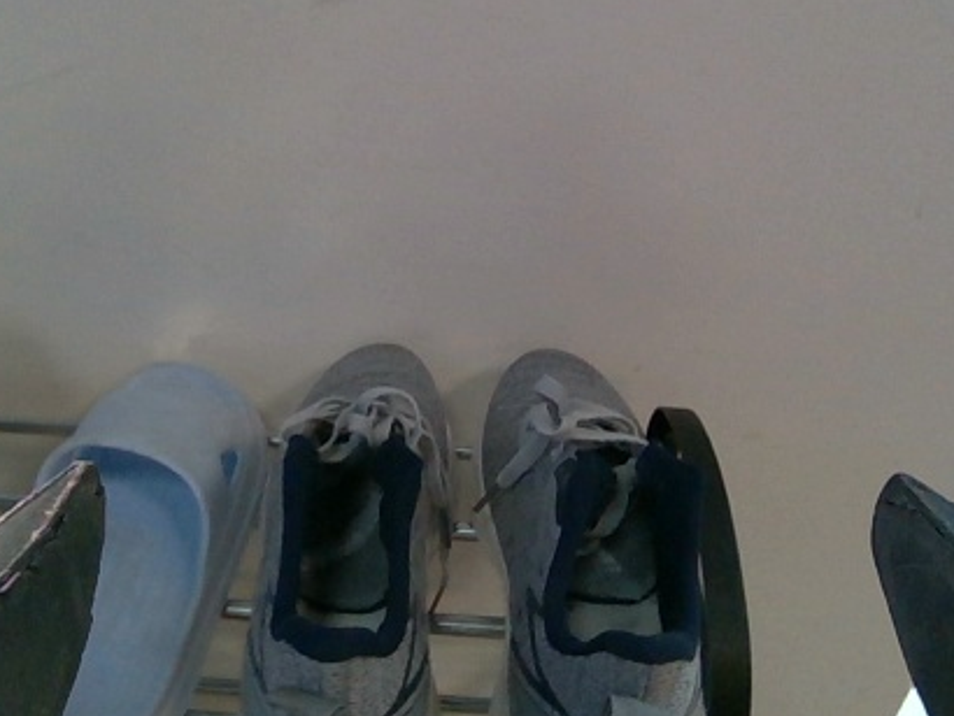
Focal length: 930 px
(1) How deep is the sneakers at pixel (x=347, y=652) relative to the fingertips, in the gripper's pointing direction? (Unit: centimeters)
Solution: 14.2 cm
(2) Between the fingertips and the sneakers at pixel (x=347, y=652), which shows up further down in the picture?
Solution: the sneakers at pixel (x=347, y=652)
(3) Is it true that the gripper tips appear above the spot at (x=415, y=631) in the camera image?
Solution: yes
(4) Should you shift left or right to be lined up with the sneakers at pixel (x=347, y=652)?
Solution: left
